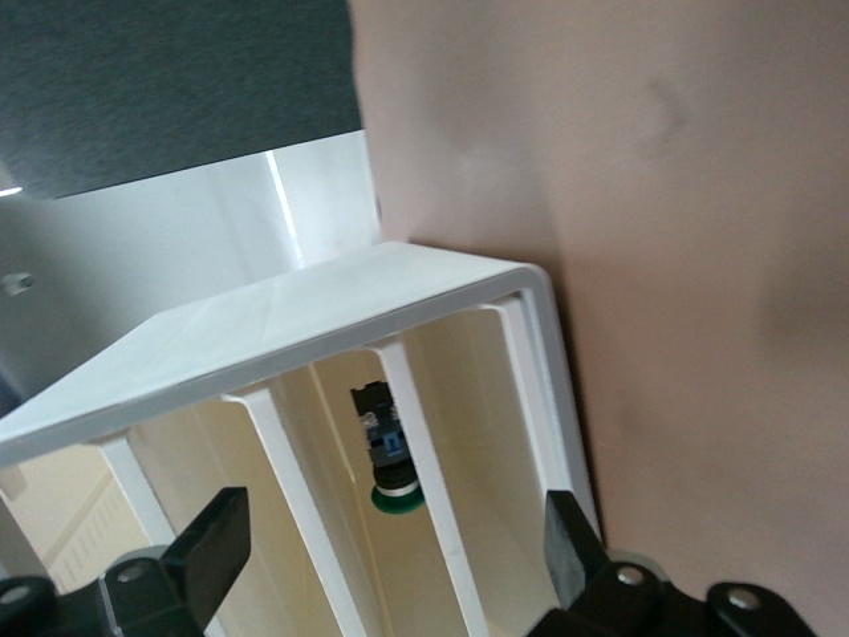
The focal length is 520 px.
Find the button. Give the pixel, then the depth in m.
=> column 385, row 458, 0.301 m
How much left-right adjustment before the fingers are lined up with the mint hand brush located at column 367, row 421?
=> There isn't a mint hand brush in this view.
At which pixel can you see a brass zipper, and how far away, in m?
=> I can't see the brass zipper here.
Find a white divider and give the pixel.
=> column 422, row 463
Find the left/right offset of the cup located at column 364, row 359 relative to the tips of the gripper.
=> I don't see any cup in this image.
